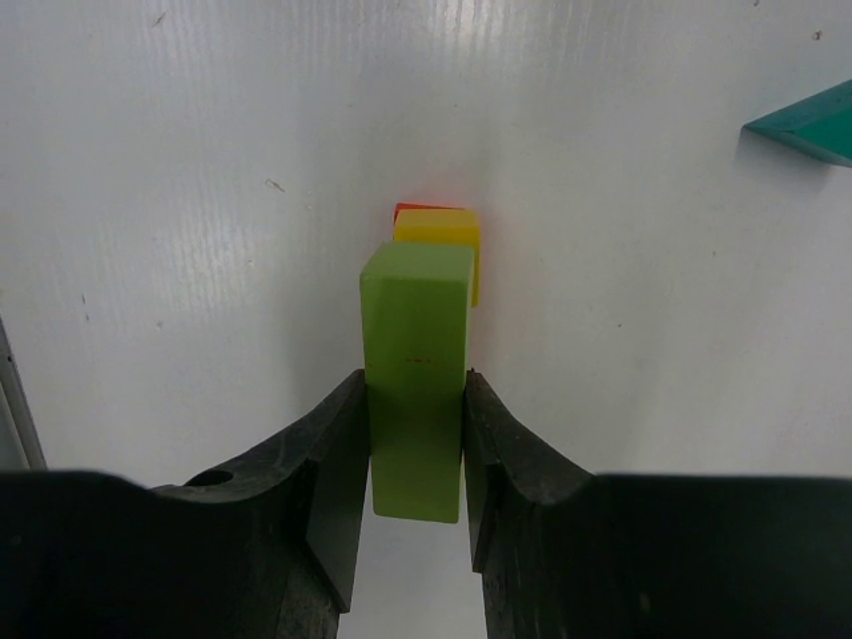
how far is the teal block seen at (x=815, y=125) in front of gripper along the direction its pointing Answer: roughly 0.056 meters
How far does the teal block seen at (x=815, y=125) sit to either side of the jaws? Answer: right 0.114 meters
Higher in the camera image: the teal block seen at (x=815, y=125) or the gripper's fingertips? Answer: the teal block seen at (x=815, y=125)
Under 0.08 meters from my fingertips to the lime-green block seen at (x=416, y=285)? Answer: yes
